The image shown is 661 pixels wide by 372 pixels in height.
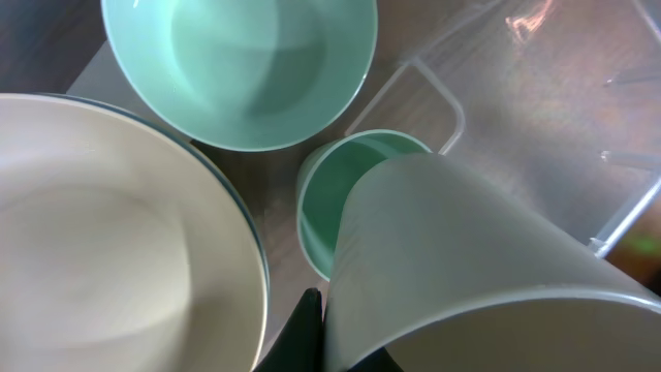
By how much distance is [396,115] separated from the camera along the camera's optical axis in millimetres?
244

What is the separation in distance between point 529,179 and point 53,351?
0.36m

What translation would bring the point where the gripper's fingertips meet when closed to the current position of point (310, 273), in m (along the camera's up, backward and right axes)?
(-0.032, -0.160, -0.016)

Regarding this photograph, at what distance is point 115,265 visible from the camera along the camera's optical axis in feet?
0.66

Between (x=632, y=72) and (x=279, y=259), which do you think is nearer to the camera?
(x=279, y=259)

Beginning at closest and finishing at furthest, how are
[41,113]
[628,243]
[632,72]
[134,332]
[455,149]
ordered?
[41,113] → [134,332] → [455,149] → [632,72] → [628,243]

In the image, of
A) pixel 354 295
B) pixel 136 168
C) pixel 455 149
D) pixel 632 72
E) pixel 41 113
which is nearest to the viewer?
pixel 354 295

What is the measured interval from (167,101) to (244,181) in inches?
3.08

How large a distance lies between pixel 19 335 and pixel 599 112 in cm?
44.3

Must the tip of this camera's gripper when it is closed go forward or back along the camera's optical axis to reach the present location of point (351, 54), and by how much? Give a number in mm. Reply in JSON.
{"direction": "forward", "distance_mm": 83}

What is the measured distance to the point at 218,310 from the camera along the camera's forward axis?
207 mm

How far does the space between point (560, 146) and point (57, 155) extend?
353mm

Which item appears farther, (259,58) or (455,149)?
(455,149)

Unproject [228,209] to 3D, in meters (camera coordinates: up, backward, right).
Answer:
(-0.012, -0.176, -0.054)

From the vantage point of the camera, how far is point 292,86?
8.04 inches

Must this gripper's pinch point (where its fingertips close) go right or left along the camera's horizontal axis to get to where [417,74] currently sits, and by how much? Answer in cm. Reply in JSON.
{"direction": "right", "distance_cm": 6.3}

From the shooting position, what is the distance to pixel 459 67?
0.815 feet

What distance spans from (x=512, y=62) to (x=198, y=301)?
0.28 metres

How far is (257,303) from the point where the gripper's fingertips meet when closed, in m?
0.10

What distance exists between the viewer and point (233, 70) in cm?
19.8

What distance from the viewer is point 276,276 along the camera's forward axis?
249mm

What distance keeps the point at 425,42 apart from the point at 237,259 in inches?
7.66

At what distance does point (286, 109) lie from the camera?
0.20 m

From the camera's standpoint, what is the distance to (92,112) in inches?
5.94

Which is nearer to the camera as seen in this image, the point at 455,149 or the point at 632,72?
the point at 455,149

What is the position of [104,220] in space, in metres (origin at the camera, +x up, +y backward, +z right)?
(-0.020, -0.196, -0.134)

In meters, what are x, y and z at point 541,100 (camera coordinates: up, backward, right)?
(0.069, -0.268, 0.169)
